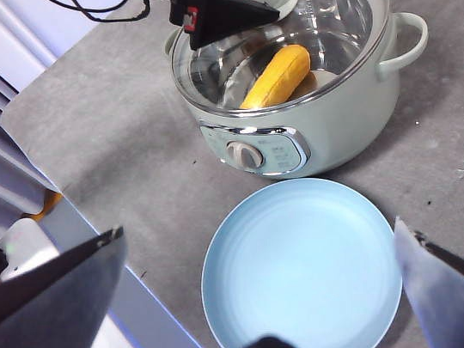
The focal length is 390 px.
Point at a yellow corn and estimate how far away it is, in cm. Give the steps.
Pixel: (278, 76)
Opposite edges: (264, 71), (291, 94)
Size in pixels = √((291 − 264)² + (94 − 71)²) = 35 px
Real size ≈ 4.2 cm
Depth = focal length × real size / size in pixels = 390 × 4.2 / 35 = 46.8 cm
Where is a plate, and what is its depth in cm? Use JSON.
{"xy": [304, 267], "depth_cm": 39.5}
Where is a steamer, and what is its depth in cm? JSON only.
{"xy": [326, 137], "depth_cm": 38.3}
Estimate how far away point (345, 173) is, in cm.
44.7
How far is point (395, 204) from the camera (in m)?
0.407
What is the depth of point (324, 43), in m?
0.504
